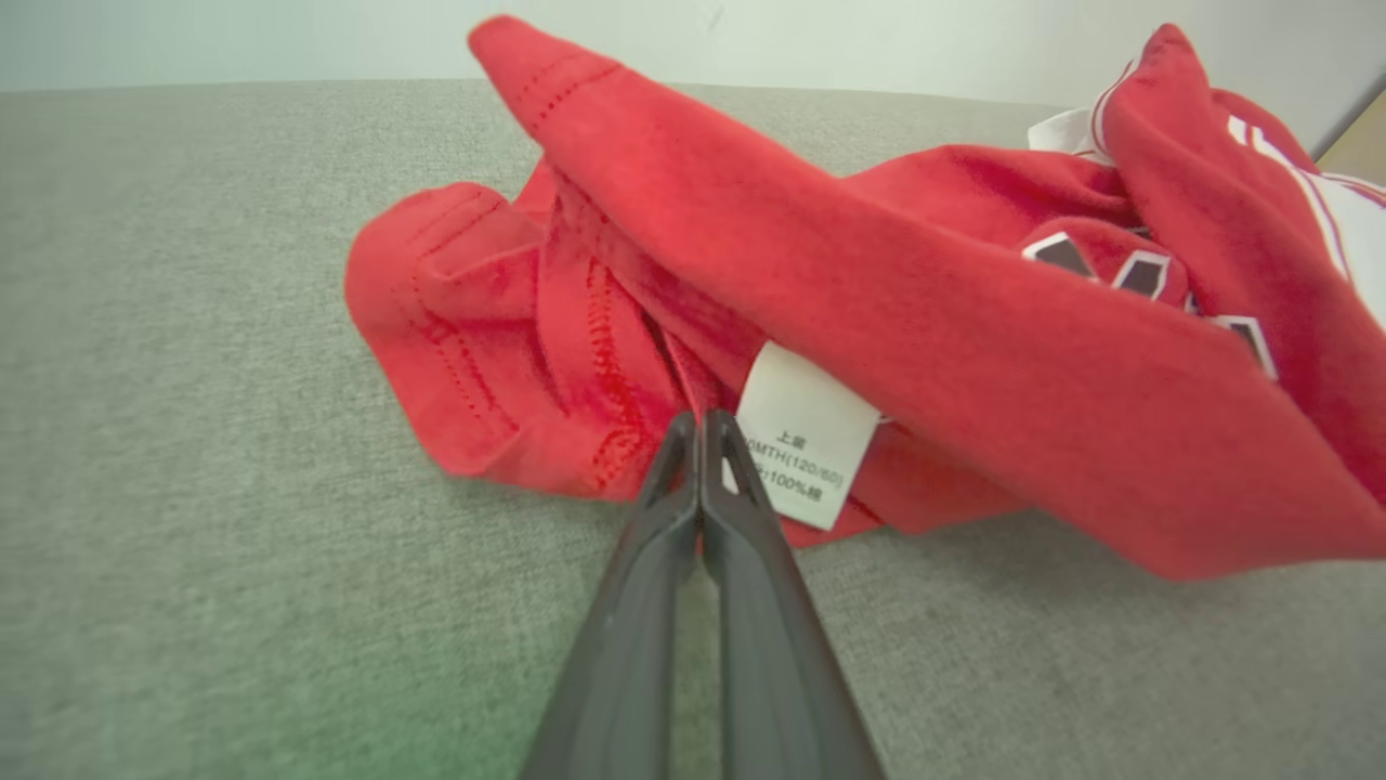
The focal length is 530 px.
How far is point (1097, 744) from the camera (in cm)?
9.6
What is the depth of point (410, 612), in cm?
8.9
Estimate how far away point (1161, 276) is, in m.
0.148
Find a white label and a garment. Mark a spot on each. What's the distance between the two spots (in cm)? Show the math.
White label: at (806, 420), depth ≈ 9.8 cm
Garment: at (998, 283), depth ≈ 8.5 cm
Difference in the image plane ≈ 3.7 cm
Depth difference = 9.8 - 8.5 = 1.3 cm
Total distance = √(difference in the image plane² + depth difference²) = √(3.7² + 1.3²) = 3.9 cm
